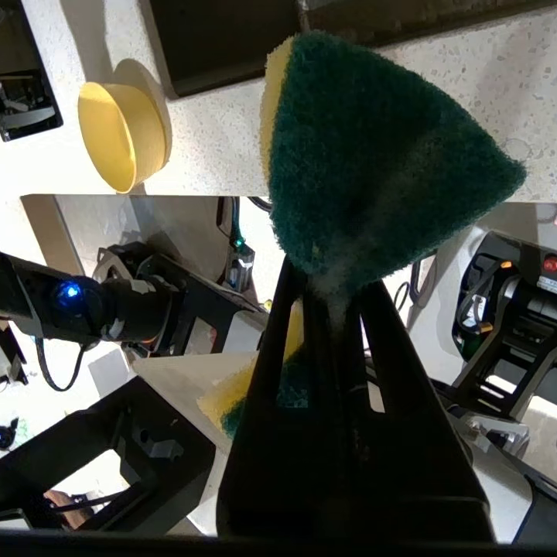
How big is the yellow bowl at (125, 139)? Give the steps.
True size ≈ 10.2 cm
Endpoints: (103, 84), (142, 180)
Size in the image = √((142 - 103)² + (180 - 84)²) = 104 px
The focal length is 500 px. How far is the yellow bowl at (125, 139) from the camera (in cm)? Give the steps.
Depth = focal length · true size / size in the image = 500 · 10.2 / 104 = 49.0 cm
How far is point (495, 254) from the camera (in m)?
1.007
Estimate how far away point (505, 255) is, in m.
0.974
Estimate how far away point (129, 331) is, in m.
0.652
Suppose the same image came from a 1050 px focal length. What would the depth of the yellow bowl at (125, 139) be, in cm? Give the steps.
Depth = focal length · true size / size in the image = 1050 · 10.2 / 104 = 103.0 cm
